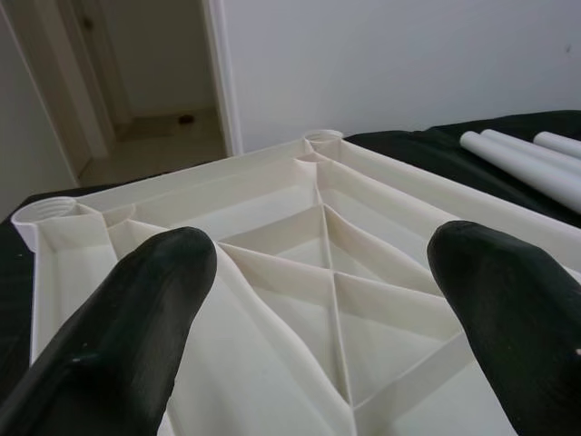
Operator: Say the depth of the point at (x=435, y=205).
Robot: around 35.9 centimetres
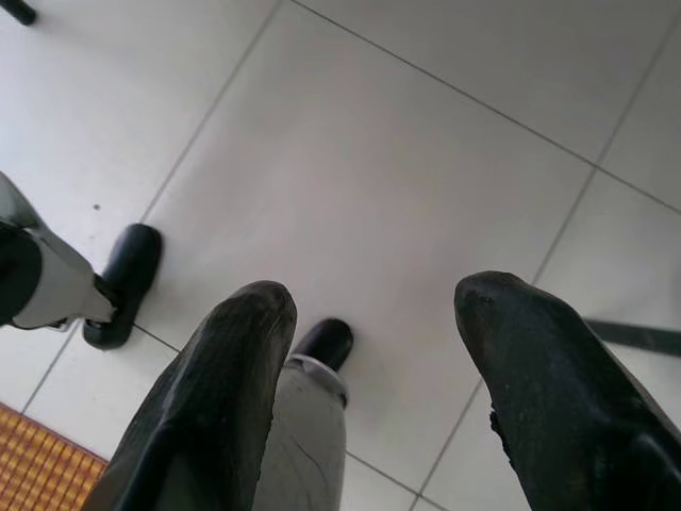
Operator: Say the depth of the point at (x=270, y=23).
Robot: around 73.7 centimetres
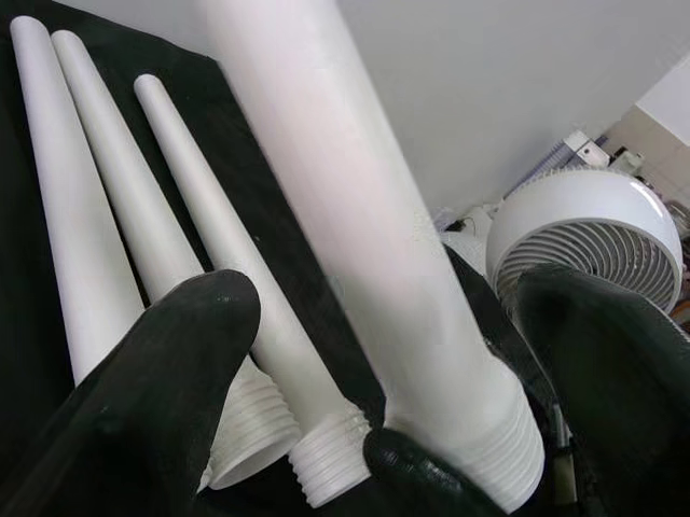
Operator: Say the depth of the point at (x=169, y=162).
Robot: around 34.4 centimetres
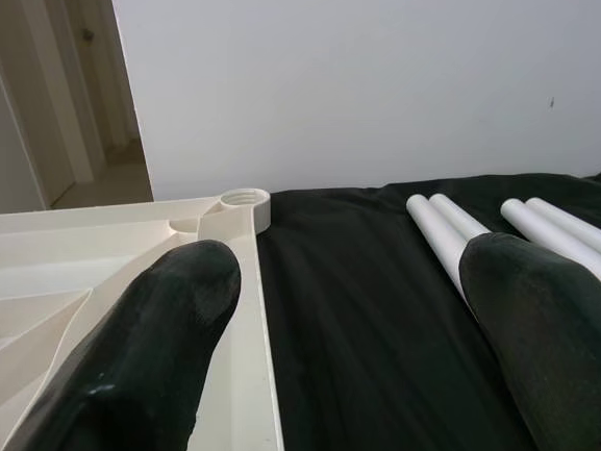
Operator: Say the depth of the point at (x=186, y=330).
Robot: around 7.0 centimetres
